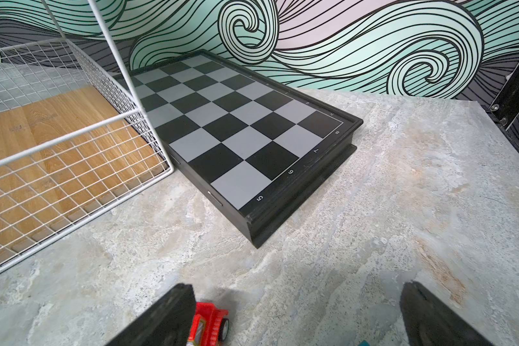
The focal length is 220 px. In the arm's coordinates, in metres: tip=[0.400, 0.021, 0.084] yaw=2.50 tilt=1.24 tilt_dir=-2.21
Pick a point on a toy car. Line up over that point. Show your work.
Toy car: pixel (211, 324)
Where the gripper would land: (291, 338)
Gap right in the picture ~ -0.055 m
Gap up in the picture ~ 0.004 m
Picture right, in the arm's axes = (cos(yaw), sin(yaw)) = (cos(2.50), sin(2.50)) = (-0.801, 0.598)
Picture up, in the arm's axes = (-sin(yaw), cos(yaw)) = (-0.598, -0.801)
Move = gap right * picture right + gap up * picture up = -0.055 * (-0.801, 0.598) + 0.004 * (-0.598, -0.801) = (0.042, -0.036) m
Target = tip + move = (0.400, 0.021) + (0.042, -0.036) = (0.442, -0.015) m
Length of the move = sqrt(0.042**2 + (-0.036)**2) = 0.055 m
Lined up already (within 0.02 m)? 0.055 >= 0.02, so no
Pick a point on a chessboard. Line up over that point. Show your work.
Chessboard: pixel (252, 138)
Where the gripper would land: (291, 338)
Gap right in the picture ~ -0.048 m
Gap up in the picture ~ 0.174 m
Picture right, in the arm's axes = (cos(yaw), sin(yaw)) = (cos(2.50), sin(2.50)) = (-0.801, 0.598)
Picture up, in the arm's axes = (-sin(yaw), cos(yaw)) = (-0.598, -0.801)
Move = gap right * picture right + gap up * picture up = -0.048 * (-0.801, 0.598) + 0.174 * (-0.598, -0.801) = (-0.066, -0.168) m
Target = tip + move = (0.400, 0.021) + (-0.066, -0.168) = (0.334, -0.147) m
Length of the move = sqrt((-0.066)**2 + (-0.168)**2) = 0.180 m
Lined up already (within 0.02 m)? 0.180 >= 0.02, so no
